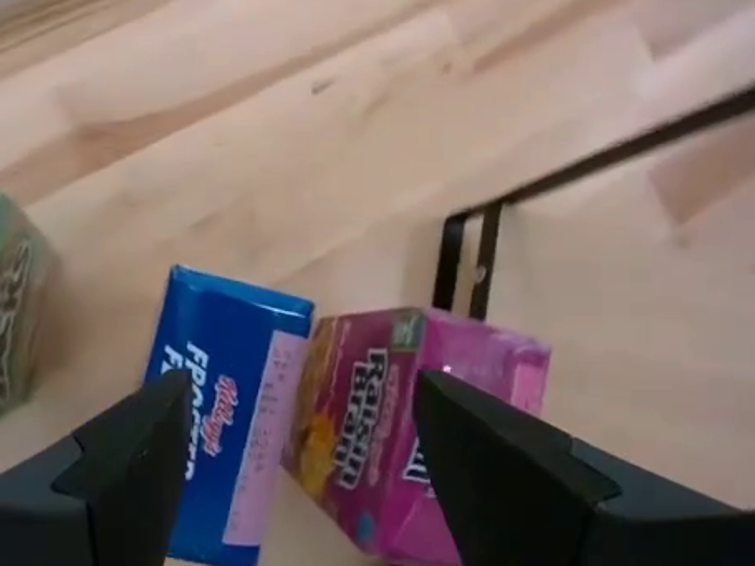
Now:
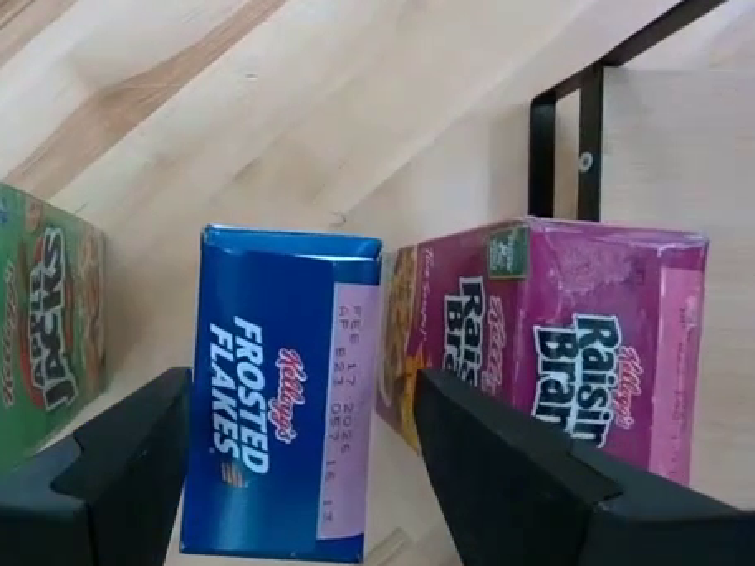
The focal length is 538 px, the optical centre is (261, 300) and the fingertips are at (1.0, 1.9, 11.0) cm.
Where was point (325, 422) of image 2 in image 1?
[246, 442]
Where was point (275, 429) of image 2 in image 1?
[204, 442]
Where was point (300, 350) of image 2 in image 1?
[237, 379]
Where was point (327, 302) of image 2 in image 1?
[264, 344]
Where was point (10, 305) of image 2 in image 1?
out of view
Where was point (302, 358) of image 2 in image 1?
[237, 386]
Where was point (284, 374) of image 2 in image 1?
[220, 397]
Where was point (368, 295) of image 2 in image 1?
[297, 345]
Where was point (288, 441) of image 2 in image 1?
[213, 454]
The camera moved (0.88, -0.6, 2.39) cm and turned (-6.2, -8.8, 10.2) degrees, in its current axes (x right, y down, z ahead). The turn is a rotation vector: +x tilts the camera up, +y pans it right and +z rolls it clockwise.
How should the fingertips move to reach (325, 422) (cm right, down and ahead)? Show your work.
In image 1: (246, 442)
Lens distortion: small
Corrected for the turn = (246, 442) rotated by (6.2, 8.8, -10.2) degrees = (348, 376)
Shift in y = 376 - 422 = -46 px
Pixels from centre = 376 - 300 = 76 px
Depth = (focal length * move down - pixels from centre * move ahead) / shift = (538 * (-0.6) - 76 * 2.39) / (-46) = (-322.8 - 181.64) / (-46) = -504.44 / (-46) = 11.0 cm
Right of the camera = (x - centre x) * depth / focal length = (325 - 261) * 11.0 / 538 = 1.3 cm
Down from the camera = (y - centre y) * depth / focal length = (422 - 300) * 11.0 / 538 = 2.5 cm
Offset = (right, down, depth) - fingertips = (1.3, 2.5, 11.0) - (1.0, 1.9, 11.0) = (0.3, 0.6, 0.0) cm
Would closing now pinch that exact spot? yes
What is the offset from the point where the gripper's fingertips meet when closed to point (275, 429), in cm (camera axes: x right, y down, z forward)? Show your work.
In image 1: (204, 442)
Lens distortion: small
Corrected for the turn = (204, 442) rotated by (6.2, 8.8, -10.2) degrees = (307, 382)
Shift in y = 382 - 429 = -47 px
Pixels from centre = 382 - 300 = 82 px
Depth = (focal length * move down - pixels from centre * move ahead) / shift = (538 * (-0.6) - 82 * 2.39) / (-47) = (-322.8 - 195.98) / (-47) = -518.78 / (-47) = 11.0 cm
Right of the camera = (x - centre x) * depth / focal length = (275 - 261) * 11.0 / 538 = 0.3 cm
Down from the camera = (y - centre y) * depth / focal length = (429 - 300) * 11.0 / 538 = 2.6 cm
Offset = (right, down, depth) - fingertips = (0.3, 2.6, 11.0) - (1.0, 1.9, 11.0) = (-0.7, 0.7, 0.0) cm
Would closing now pinch that exact spot? yes
